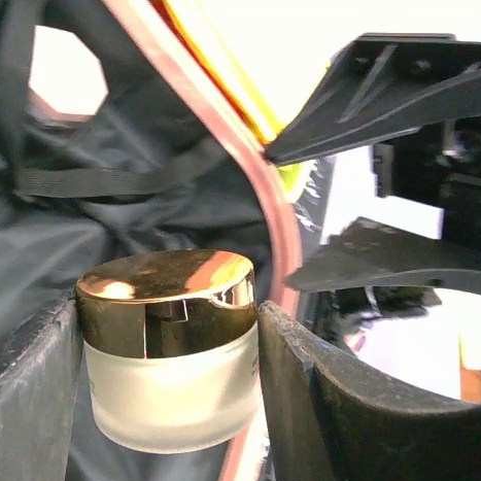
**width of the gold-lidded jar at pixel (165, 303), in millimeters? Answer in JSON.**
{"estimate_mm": 49}

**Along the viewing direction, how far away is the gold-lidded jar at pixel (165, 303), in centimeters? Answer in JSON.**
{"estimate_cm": 11.4}

